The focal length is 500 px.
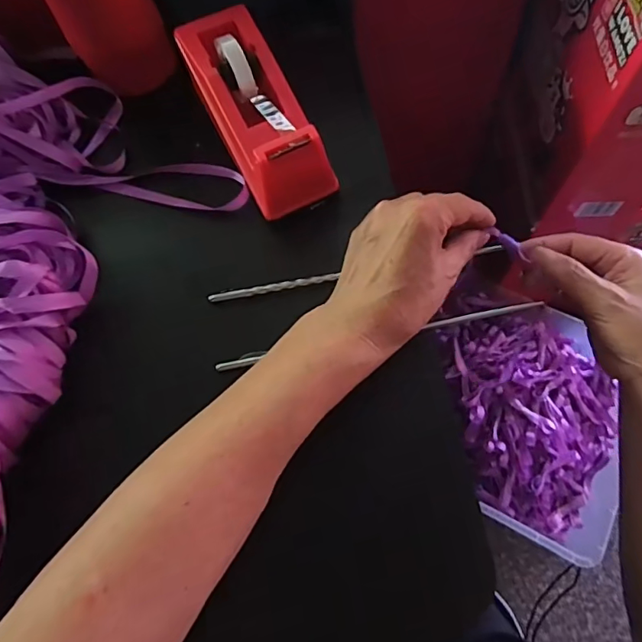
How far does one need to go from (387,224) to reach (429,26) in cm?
32.4

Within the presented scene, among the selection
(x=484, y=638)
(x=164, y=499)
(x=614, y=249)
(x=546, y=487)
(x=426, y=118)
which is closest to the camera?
(x=164, y=499)

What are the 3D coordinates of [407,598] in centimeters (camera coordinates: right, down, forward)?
(8.5, 25.9, 49.0)

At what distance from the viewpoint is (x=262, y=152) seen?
313mm

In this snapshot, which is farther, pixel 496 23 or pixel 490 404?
pixel 490 404

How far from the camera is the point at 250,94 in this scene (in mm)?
340

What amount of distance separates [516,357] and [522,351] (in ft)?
0.06

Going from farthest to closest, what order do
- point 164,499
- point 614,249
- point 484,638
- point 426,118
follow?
1. point 426,118
2. point 484,638
3. point 614,249
4. point 164,499

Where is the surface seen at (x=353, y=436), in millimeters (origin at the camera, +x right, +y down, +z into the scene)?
(36, 116, 525)

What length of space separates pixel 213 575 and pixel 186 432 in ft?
0.23

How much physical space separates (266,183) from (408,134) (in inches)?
10.66

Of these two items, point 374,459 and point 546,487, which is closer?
point 374,459

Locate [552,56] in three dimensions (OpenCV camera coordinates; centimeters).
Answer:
(23.2, -26.3, 45.3)

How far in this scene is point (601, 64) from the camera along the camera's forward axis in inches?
14.17

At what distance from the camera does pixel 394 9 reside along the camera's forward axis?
47.6cm

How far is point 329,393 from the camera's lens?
28.0 cm

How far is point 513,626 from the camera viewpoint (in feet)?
1.58

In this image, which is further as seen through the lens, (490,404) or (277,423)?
(490,404)

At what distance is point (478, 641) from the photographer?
468 mm

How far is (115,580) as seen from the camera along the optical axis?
0.769 feet

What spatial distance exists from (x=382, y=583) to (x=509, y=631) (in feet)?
0.40

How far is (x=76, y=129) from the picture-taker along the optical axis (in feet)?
1.35

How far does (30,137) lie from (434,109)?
0.38 meters
